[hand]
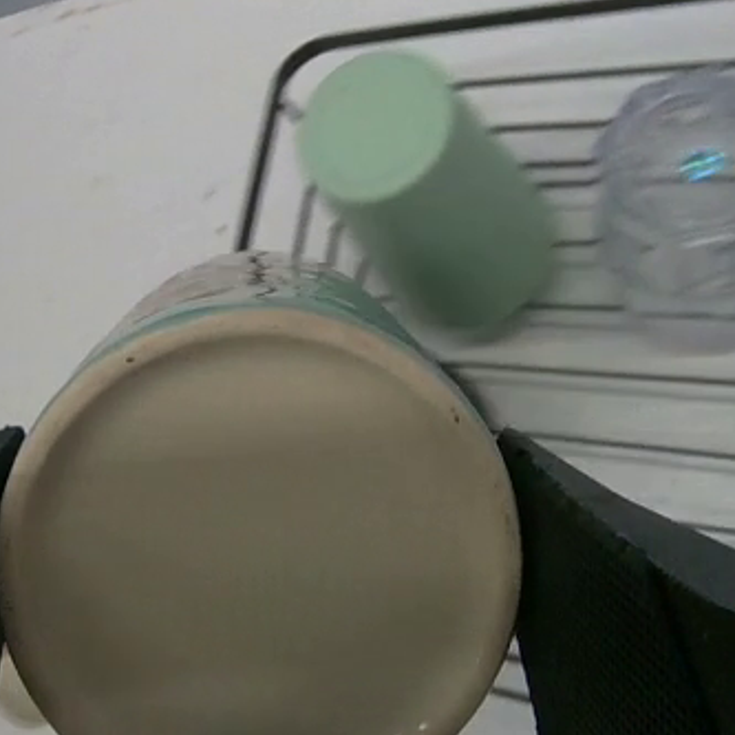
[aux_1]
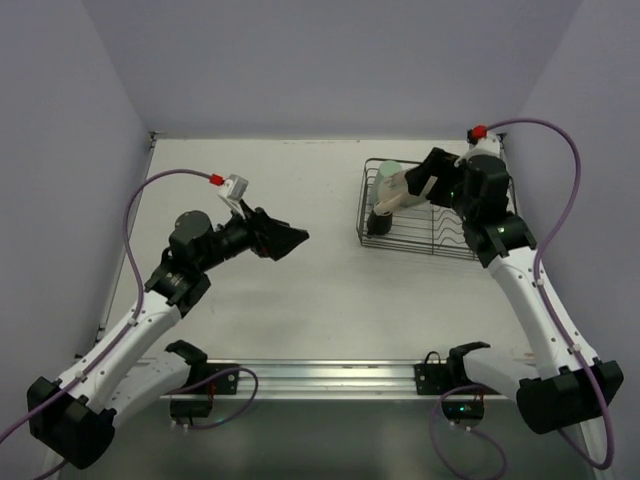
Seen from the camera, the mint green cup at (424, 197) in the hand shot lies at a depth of 31 cm.
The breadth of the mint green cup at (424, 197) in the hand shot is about 7 cm.
